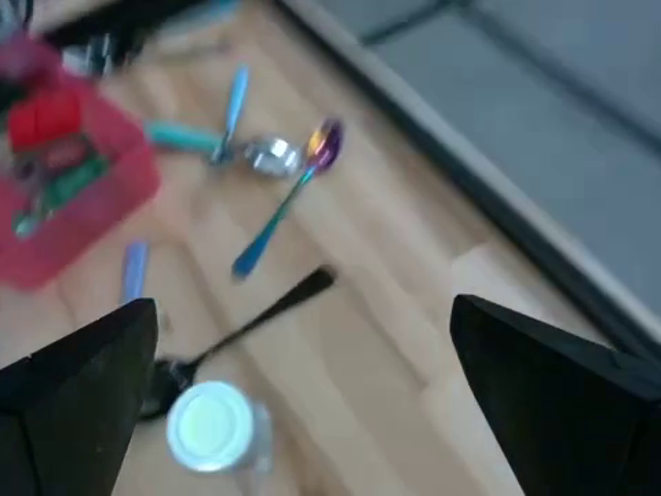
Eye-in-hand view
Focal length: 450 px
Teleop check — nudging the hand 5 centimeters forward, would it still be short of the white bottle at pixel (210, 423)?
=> Yep
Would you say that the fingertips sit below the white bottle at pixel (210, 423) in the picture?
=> Nope
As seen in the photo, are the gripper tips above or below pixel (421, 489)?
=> Above
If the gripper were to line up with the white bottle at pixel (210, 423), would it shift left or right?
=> Left
